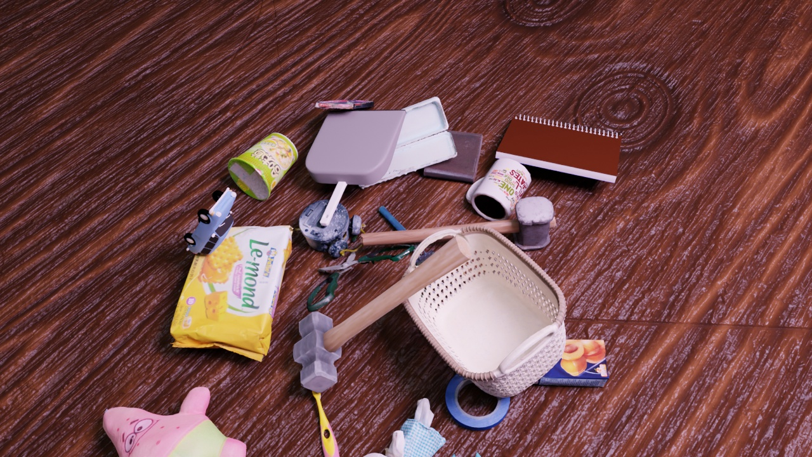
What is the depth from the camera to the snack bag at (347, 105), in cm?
116.6
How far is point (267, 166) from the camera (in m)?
1.06
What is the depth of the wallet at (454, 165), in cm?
112.6
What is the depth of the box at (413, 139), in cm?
110.8
